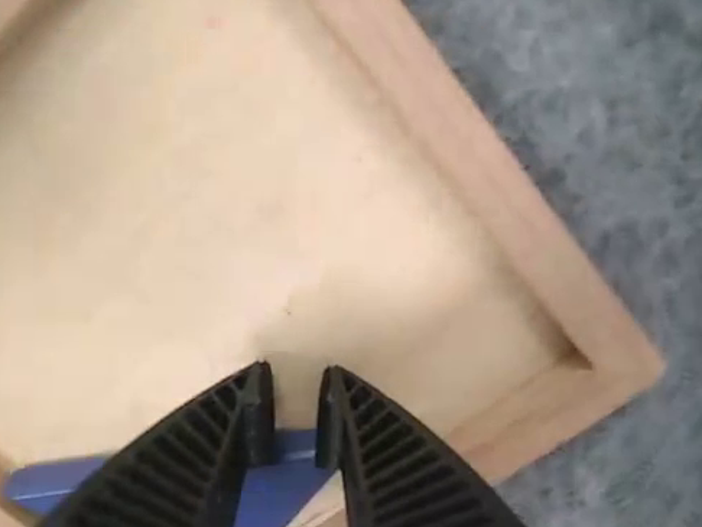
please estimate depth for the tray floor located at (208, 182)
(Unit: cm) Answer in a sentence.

The camera sees the tray floor located at (208, 182) at a depth of 11.2 cm.

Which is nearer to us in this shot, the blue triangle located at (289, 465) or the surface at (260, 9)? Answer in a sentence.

Looking at the blue triangle located at (289, 465) and the surface at (260, 9), the camera sits closer to the surface at (260, 9).

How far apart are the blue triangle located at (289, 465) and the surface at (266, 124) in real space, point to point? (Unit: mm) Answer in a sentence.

The distance of the blue triangle located at (289, 465) from the surface at (266, 124) is about 64 mm.

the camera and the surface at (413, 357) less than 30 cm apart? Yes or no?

yes

